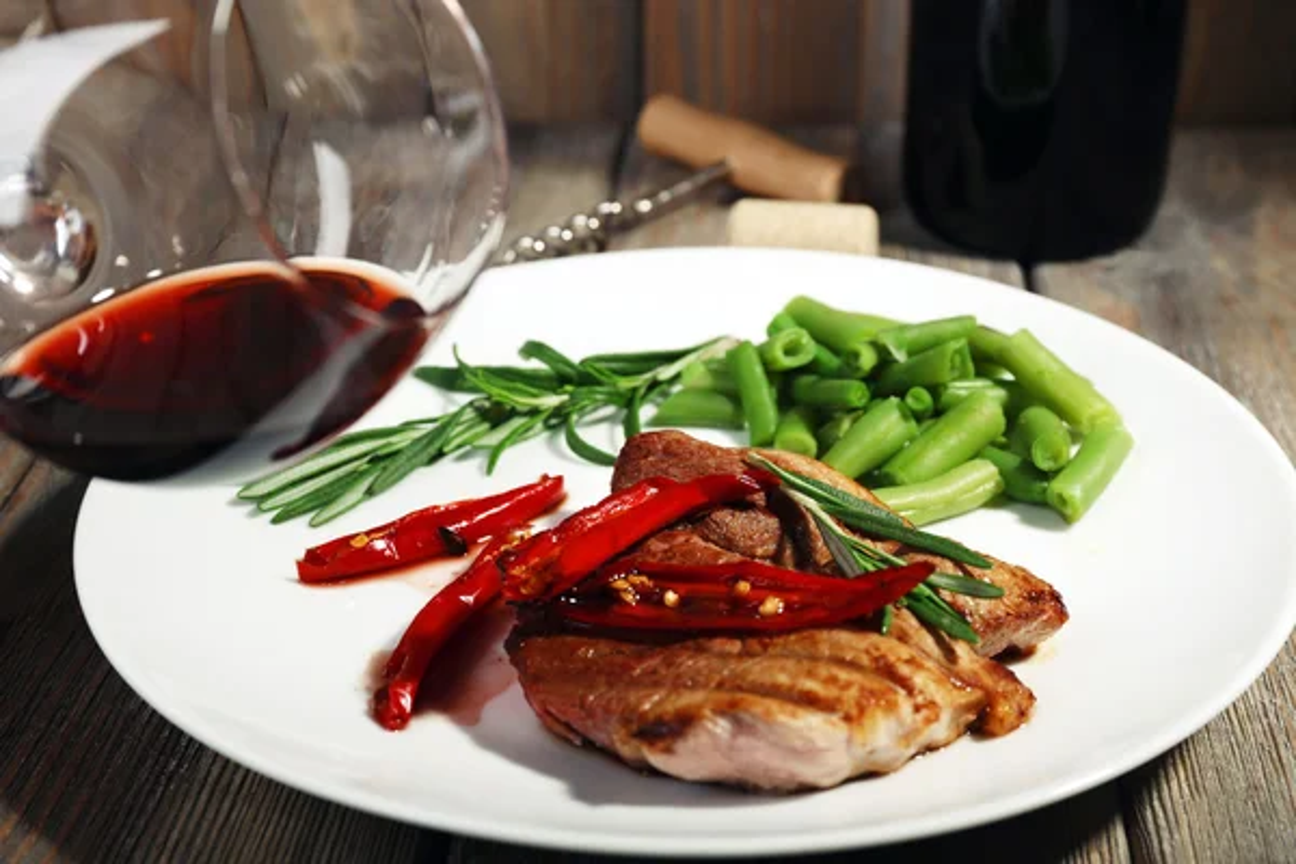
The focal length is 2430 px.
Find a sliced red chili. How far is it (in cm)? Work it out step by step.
Position in the image: (741, 605)
Opposite edges: (556, 610), (932, 571)
Apparent span = √((932 - 556)² + (610 - 571)²) = 378 px
Physical span ≈ 7.8 cm
Distance from the camera = focal length × physical span / apparent span = 2430 × 7.8 / 378 = 50.1 cm
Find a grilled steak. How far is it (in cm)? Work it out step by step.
Position in the image: (776, 675)
Opposite edges: (508, 644), (1014, 675)
Apparent span = √((1014 - 508)² + (675 - 644)²) = 507 px
Physical span ≈ 10.0 cm
Distance from the camera = focal length × physical span / apparent span = 2430 × 10.0 / 507 = 47.9 cm
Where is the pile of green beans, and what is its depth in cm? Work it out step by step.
Position in the image: (914, 409)
Opposite edges: (685, 370), (1130, 448)
Apparent span = √((1130 - 685)² + (448 - 370)²) = 452 px
Physical span ≈ 11.5 cm
Distance from the camera = focal length × physical span / apparent span = 2430 × 11.5 / 452 = 61.8 cm
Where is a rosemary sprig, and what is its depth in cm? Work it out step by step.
Position in the image: (480, 424)
Opposite edges: (243, 497), (731, 342)
Apparent span = √((731 - 243)² + (497 - 342)²) = 512 px
Physical span ≈ 13.1 cm
Distance from the camera = focal length × physical span / apparent span = 2430 × 13.1 / 512 = 62.2 cm
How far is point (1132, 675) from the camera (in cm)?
51.4
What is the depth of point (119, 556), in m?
0.556
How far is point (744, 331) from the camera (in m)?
0.676
